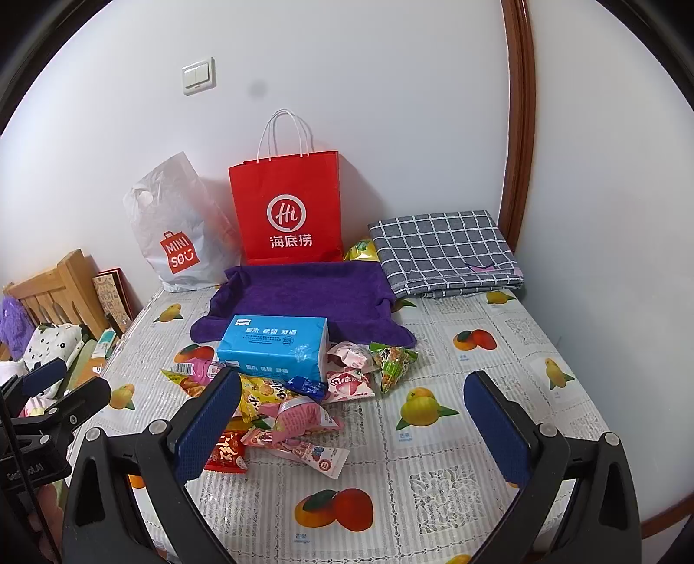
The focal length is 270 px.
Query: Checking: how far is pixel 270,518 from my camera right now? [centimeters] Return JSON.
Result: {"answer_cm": 20.2}
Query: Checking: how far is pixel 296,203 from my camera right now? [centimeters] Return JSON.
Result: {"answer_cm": 51.9}
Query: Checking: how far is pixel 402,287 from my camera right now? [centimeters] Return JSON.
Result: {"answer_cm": 51.3}
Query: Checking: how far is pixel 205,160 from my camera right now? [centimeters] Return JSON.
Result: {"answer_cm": 53.1}
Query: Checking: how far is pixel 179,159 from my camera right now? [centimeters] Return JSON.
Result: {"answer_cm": 42.3}
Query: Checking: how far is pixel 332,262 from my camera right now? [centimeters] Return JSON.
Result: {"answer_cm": 60.0}
